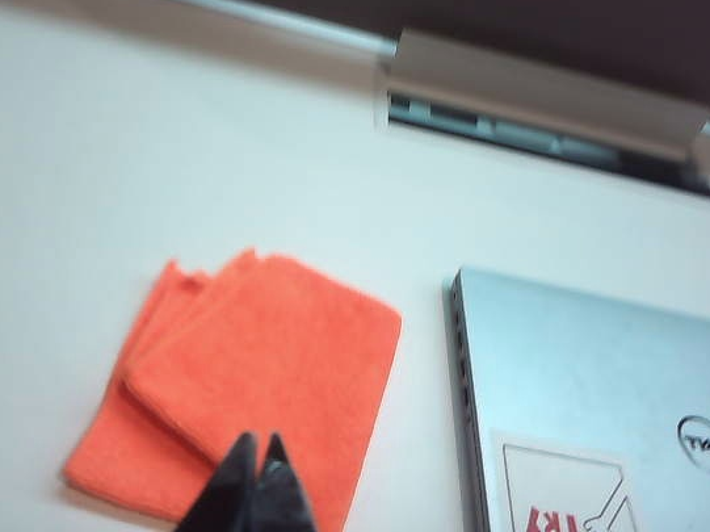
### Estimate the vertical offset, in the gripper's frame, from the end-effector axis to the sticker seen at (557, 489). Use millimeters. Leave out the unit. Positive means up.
-226

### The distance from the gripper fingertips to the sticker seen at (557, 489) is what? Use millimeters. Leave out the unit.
315

